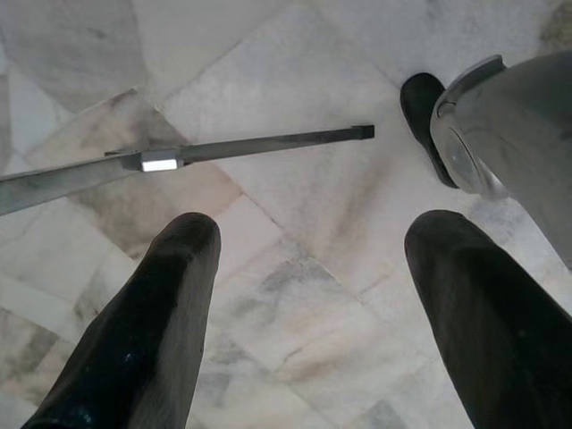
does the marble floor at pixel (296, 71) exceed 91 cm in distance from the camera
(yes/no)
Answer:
No
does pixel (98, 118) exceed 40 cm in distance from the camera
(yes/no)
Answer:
Yes
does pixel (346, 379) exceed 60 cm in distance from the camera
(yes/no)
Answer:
Yes
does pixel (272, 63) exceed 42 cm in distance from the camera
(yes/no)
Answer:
Yes
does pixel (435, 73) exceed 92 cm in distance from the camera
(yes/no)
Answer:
No
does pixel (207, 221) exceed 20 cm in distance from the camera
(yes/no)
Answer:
No
